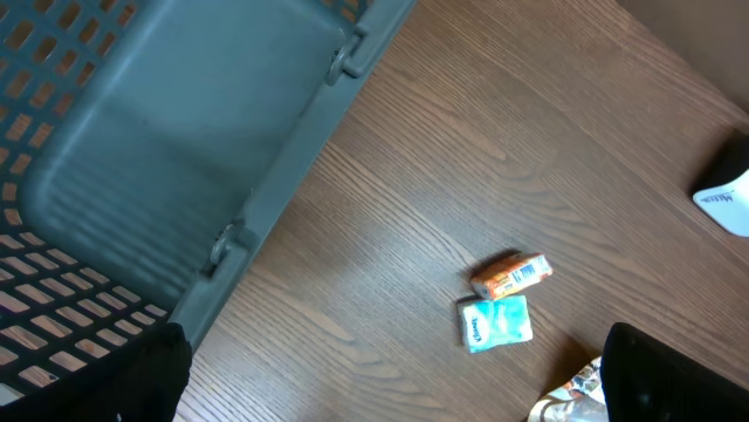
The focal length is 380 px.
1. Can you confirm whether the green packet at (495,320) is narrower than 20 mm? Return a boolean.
false
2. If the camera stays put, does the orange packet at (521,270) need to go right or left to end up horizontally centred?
left
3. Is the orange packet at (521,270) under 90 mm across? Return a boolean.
true
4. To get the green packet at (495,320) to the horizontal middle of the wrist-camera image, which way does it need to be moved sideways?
left
